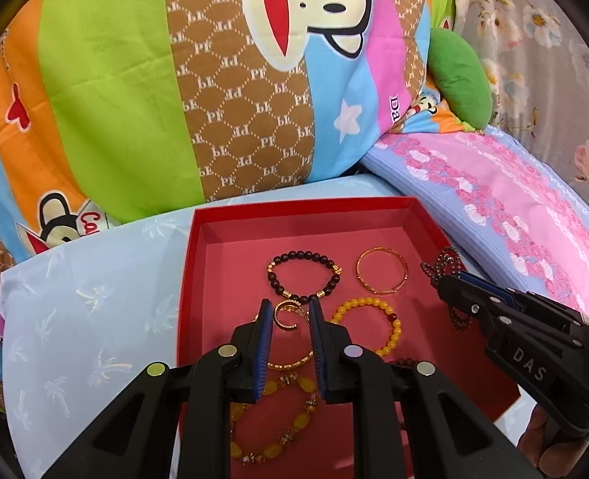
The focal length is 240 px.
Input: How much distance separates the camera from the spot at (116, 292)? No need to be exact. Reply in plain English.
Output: Roughly 19 centimetres.
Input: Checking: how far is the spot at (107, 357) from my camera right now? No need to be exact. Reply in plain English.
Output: 15 centimetres.
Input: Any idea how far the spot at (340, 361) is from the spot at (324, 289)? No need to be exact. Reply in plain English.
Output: roughly 14 centimetres
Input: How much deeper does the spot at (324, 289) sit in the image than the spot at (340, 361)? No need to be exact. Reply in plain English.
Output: by 14 centimetres
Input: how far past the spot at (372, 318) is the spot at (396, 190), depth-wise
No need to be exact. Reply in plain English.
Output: 14 centimetres farther.
